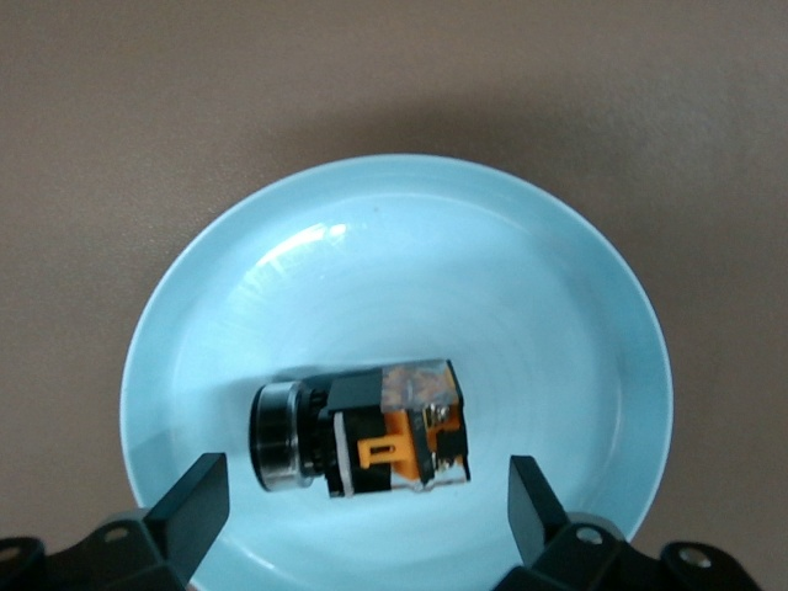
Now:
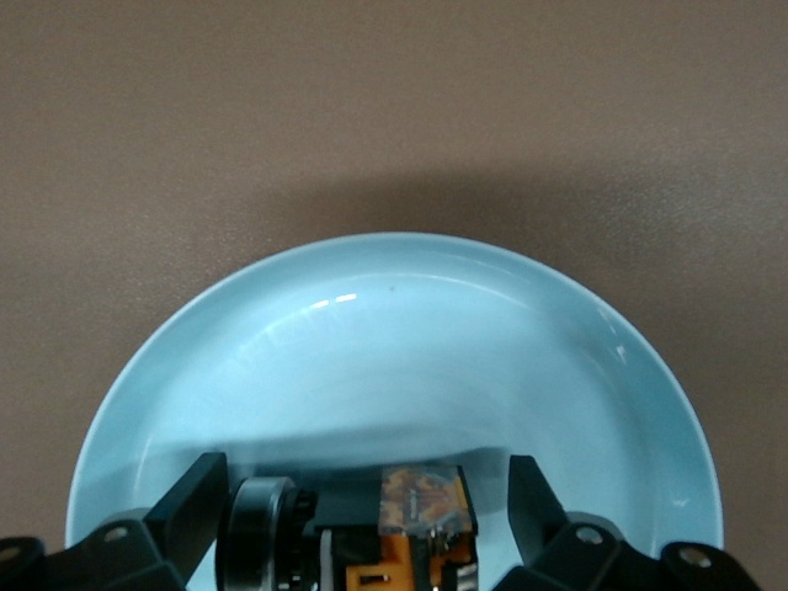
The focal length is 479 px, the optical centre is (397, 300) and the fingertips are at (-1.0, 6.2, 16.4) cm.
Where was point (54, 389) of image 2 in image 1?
[89, 328]
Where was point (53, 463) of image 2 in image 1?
[100, 390]
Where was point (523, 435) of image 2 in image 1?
[507, 338]
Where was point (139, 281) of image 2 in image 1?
[150, 224]
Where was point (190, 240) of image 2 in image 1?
[190, 183]
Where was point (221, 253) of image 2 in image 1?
[219, 191]
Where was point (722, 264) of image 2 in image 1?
[691, 178]
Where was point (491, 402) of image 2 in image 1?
[477, 308]
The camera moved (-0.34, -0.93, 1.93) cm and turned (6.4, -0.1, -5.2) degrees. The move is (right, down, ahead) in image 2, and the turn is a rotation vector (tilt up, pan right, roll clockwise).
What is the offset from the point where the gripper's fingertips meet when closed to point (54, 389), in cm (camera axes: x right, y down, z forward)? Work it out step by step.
In image 1: (89, 328)
Lens distortion: small
Without the rotation = (89, 328) rotated by (-6.4, 0.1, 5.2) degrees = (84, 354)
Disparity in y = 354 − 389 = -35 px
Pixels from centre = 354 − 300 = 54 px
Depth = (focal length × move down − pixels from centre × move ahead) ÷ disparity = (479 × (-0.93) − 54 × 1.93) ÷ (-35) = (-445.47 − 104.22) ÷ (-35) = -549.69 ÷ (-35) = 15.7 cm
Right of the camera ≈ -11.4 cm
Down from the camera ≈ 3.0 cm
Offset = (right, down, depth) − fingertips = (-11.4, 3.0, 15.7) − (-1.0, 6.2, 16.4) = (-10.4, -3.2, -0.7) cm
Between the fingers? no
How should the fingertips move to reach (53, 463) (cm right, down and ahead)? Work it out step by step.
In image 1: (100, 390)
Lens distortion: small
Without the rotation = (100, 390) rotated by (-6.4, 0.1, 5.2) degrees = (84, 418)
Disparity in y = 418 − 463 = -45 px
Pixels from centre = 418 − 300 = 118 px
Depth = (focal length × move down − pixels from centre × move ahead) ÷ disparity = (479 × (-0.93) − 118 × 1.93) ÷ (-45) = (-445.47 − 227.74) ÷ (-45) = -673.21 ÷ (-45) = 15.0 cm
Right of the camera ≈ -10.9 cm
Down from the camera ≈ 5.2 cm
Offset = (right, down, depth) − fingertips = (-10.9, 5.2, 15.0) − (-1.0, 6.2, 16.4) = (-9.9, -1.0, -1.4) cm
Between the fingers? no
